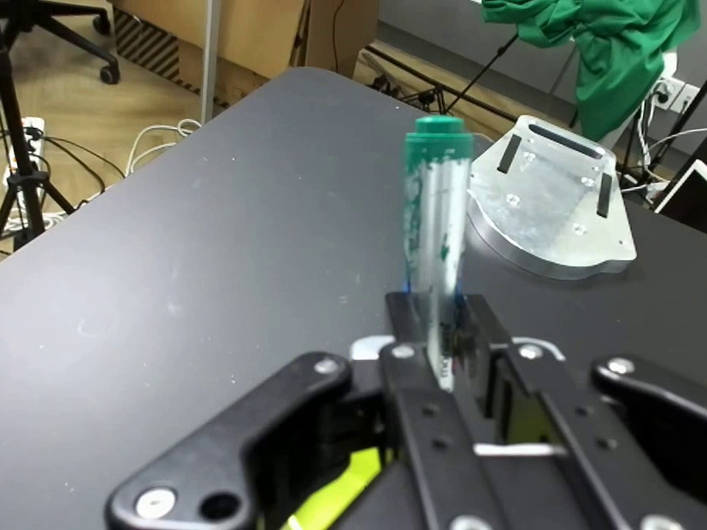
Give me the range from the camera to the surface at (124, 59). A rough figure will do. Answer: 1.75m
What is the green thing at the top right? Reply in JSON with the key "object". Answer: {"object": "green cloth"}
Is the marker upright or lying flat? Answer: upright
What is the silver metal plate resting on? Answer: the dark table
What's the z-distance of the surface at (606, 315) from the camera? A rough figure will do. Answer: 0.50m
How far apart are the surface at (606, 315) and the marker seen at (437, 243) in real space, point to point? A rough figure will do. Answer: 0.40m
